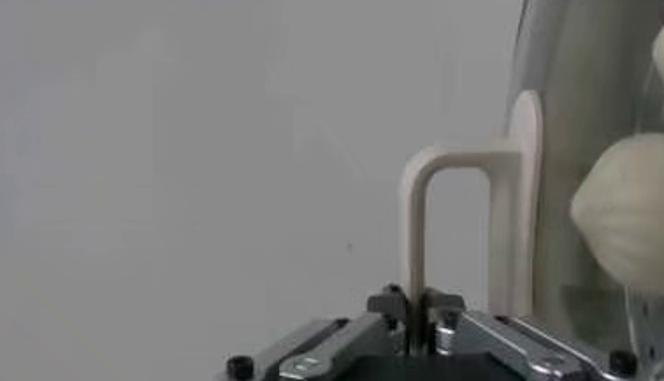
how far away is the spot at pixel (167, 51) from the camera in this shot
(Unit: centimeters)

50.9 cm

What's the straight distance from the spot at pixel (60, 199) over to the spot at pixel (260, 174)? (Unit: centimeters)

18.1 cm

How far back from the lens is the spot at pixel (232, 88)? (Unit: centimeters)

51.0 cm

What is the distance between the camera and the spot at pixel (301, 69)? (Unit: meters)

0.502 m

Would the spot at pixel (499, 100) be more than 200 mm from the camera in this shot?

yep

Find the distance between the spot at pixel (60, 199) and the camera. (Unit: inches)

21.2 in

